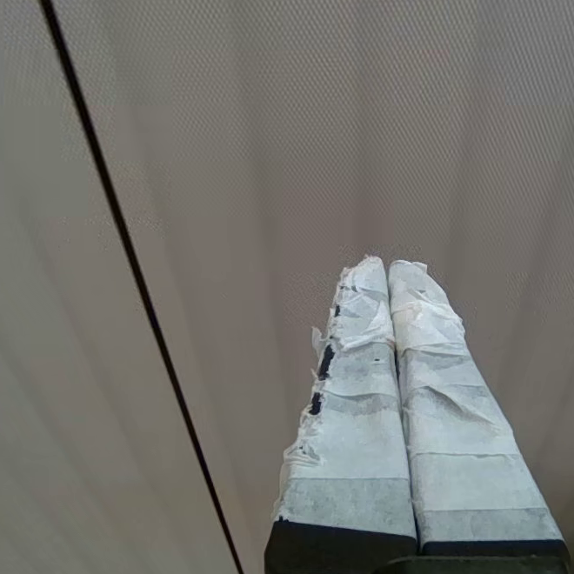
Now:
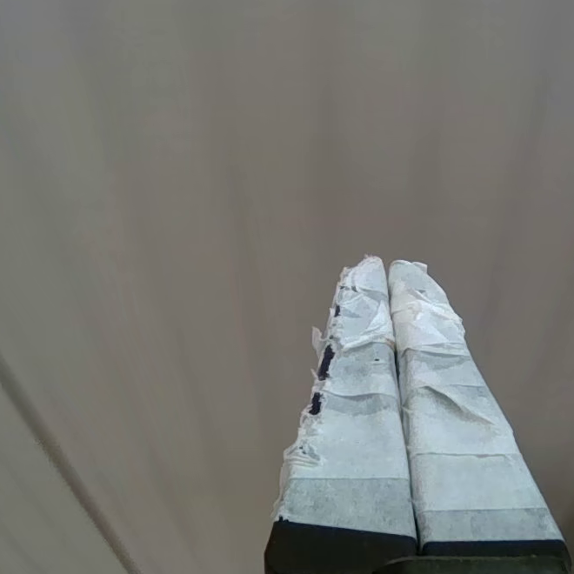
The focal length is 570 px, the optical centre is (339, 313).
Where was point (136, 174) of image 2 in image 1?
[374, 177]
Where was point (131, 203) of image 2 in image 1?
[360, 207]
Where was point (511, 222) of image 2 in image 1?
out of view
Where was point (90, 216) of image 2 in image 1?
[315, 220]
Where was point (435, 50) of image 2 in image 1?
out of view
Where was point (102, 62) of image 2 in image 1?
[375, 64]
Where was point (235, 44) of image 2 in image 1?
[511, 47]
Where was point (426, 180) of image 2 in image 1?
out of view
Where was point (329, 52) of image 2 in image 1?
out of view
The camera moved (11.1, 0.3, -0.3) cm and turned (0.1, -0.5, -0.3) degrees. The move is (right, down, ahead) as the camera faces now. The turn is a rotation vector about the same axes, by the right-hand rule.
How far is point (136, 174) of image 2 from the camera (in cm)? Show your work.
Match in image 1: (374, 177)
Lens distortion: small
With the camera's turn undone = (374, 177) rotated by (-0.1, 0.5, 0.3) degrees = (380, 178)
Parallax in x = 380 - 136 = 244 px
Pixels from centre = 380 - 339 = 41 px
Depth = (focal length * move right - pixels from centre * move ahead) / parallax = (570 * 11.1 - 41 * (-0.3)) / 244 = (6327 - (-12.3)) / 244 = 6339.3 / 244 = 26.0 cm
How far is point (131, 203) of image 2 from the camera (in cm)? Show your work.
Match in image 1: (360, 207)
Lens distortion: small
With the camera's turn undone = (360, 207) rotated by (-0.1, 0.5, 0.3) degrees = (366, 208)
Parallax in x = 366 - 131 = 235 px
Pixels from centre = 366 - 339 = 27 px
Depth = (focal length * move right - pixels from centre * move ahead) / parallax = (570 * 11.1 - 27 * (-0.3)) / 235 = (6327 - (-8.1)) / 235 = 6335.1 / 235 = 27.0 cm
